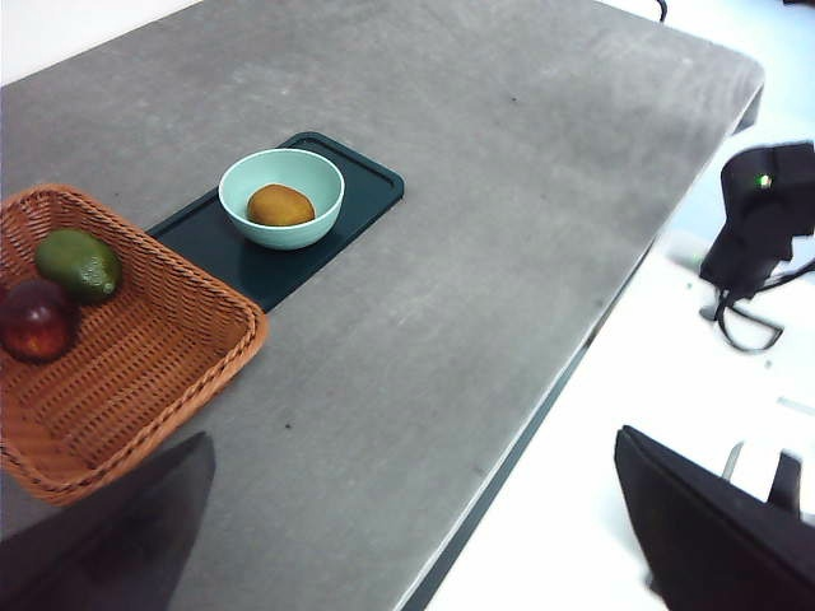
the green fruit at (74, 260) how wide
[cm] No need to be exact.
roughly 5 cm
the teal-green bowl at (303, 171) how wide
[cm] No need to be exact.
roughly 12 cm
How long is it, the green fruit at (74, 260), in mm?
roughly 74 mm
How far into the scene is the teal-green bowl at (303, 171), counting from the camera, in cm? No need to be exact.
roughly 61 cm
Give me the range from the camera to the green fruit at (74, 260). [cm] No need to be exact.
roughly 49 cm
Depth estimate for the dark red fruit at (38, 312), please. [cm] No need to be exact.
roughly 45 cm
